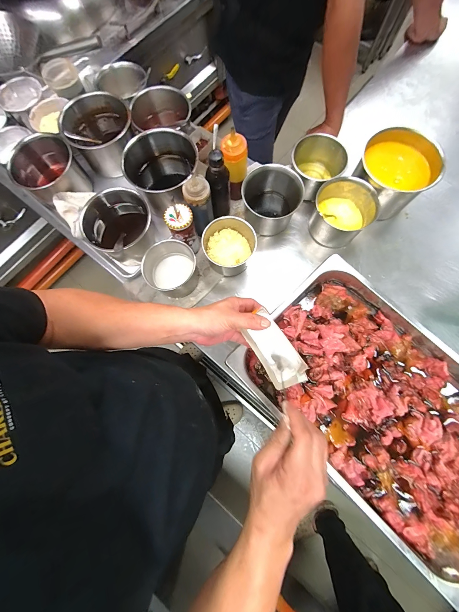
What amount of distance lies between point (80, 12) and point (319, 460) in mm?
1615

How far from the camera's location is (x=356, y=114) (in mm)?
751

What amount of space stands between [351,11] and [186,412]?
82.7 cm

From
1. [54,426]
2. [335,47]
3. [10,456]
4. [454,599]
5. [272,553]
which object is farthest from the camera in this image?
[335,47]

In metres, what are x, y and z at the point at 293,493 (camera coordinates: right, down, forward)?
(0.063, 0.184, 0.244)

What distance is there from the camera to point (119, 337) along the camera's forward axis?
0.379 metres

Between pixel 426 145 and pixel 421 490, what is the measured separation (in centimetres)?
70.0

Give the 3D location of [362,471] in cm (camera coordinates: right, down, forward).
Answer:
(24.3, 30.3, 45.5)

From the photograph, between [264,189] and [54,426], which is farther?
[264,189]

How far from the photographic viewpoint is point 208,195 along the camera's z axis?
0.525 meters

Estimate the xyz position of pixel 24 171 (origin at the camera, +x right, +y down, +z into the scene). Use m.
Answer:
(-0.520, -0.341, 0.627)

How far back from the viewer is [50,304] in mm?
354

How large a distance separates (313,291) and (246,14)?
2.726 ft

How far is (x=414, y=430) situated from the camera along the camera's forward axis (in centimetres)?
47.8

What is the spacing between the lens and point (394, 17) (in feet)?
5.740

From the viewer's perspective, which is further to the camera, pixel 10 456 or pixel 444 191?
pixel 444 191

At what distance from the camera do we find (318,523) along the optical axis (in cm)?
116.7

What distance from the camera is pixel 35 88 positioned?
0.699m

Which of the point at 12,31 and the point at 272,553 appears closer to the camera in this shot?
the point at 272,553

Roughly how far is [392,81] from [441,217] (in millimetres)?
479

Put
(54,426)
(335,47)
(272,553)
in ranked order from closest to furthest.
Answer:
(54,426)
(272,553)
(335,47)

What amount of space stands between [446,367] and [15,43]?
66.43 inches

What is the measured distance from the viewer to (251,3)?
68.9cm
